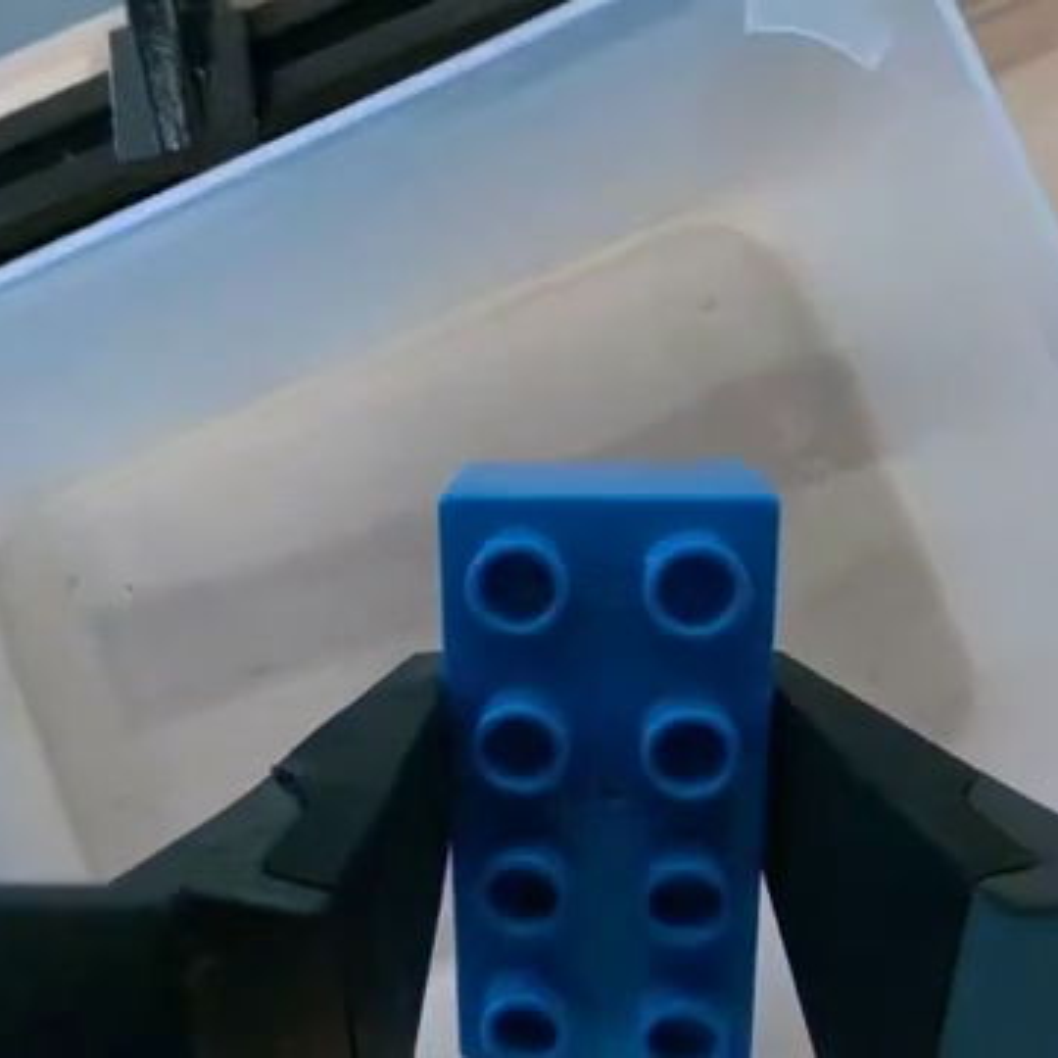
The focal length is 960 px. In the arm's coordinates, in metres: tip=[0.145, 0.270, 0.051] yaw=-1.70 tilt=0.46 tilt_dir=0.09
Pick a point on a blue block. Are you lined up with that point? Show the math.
Blue block: pixel (603, 739)
Going straight down, the gripper lands at: (603, 703)
Gap right in the picture ≈ 0.000 m
Gap up in the picture ≈ -0.002 m
Picture right, in the arm's axes = (cos(yaw), sin(yaw)) = (cos(-1.70), sin(-1.70)) = (-0.129, -0.992)
Picture up, in the arm's axes = (-sin(yaw), cos(yaw)) = (0.992, -0.129)
Move = gap right × picture right + gap up × picture up = 0.000 × (-0.129, -0.992) + (-0.002) × (0.992, -0.129) = (-0.002, 0.000) m
Target = tip + move = (0.145, 0.270) + (-0.002, 0.000) = (0.143, 0.270) m
Distance to move = √((-0.002)² + 0.000²) = 0.002 m
Lined up (within 0.02 m)? 0.002 < 0.02, so yes
